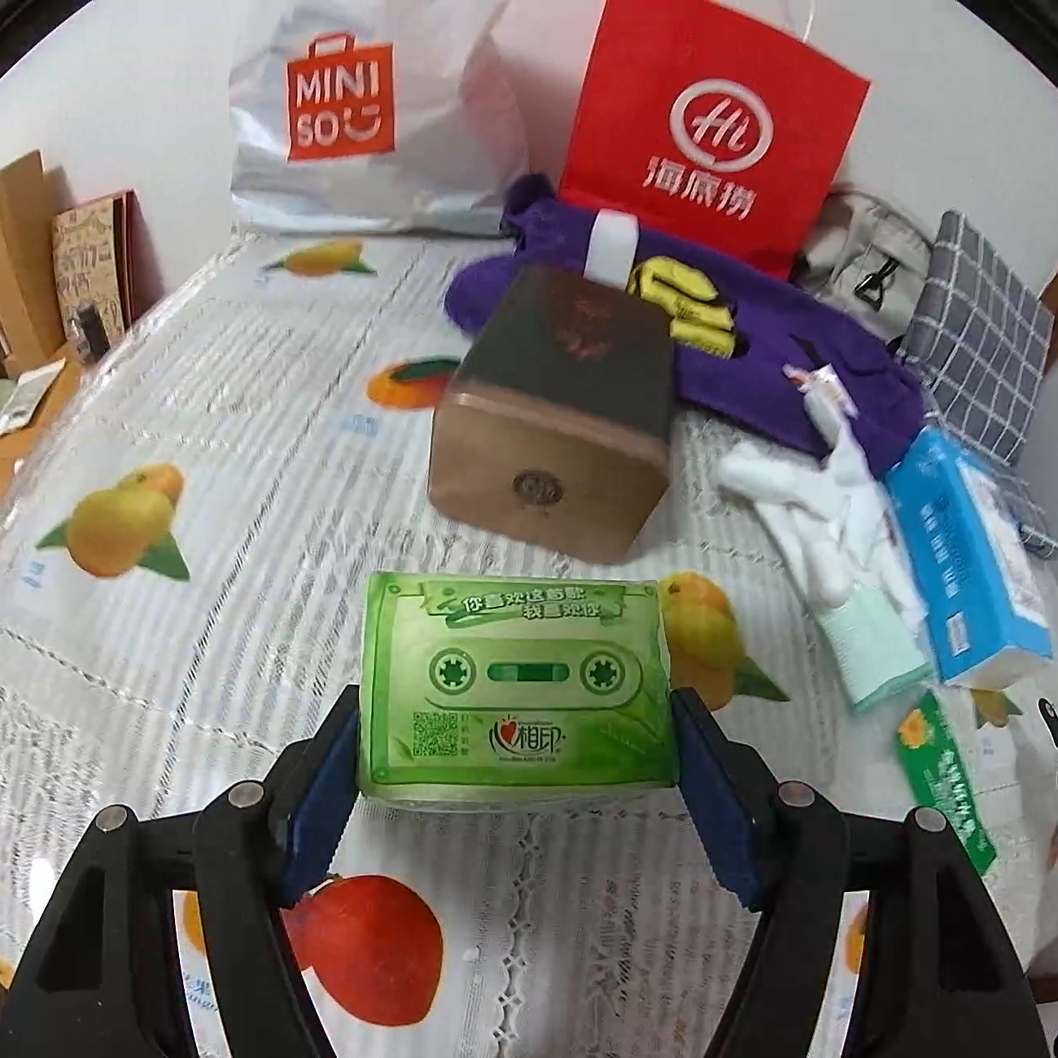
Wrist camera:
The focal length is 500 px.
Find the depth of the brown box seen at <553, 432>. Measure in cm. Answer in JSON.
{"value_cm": 15.3}

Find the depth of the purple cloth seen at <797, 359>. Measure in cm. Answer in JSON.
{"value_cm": 34.1}

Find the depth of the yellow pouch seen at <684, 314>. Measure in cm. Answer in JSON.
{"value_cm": 28.7}

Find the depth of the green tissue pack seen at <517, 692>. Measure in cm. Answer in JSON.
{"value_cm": 10.1}

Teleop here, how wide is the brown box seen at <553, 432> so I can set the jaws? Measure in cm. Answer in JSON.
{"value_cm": 7.4}

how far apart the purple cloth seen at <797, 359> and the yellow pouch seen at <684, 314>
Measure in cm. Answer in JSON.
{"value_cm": 13.3}

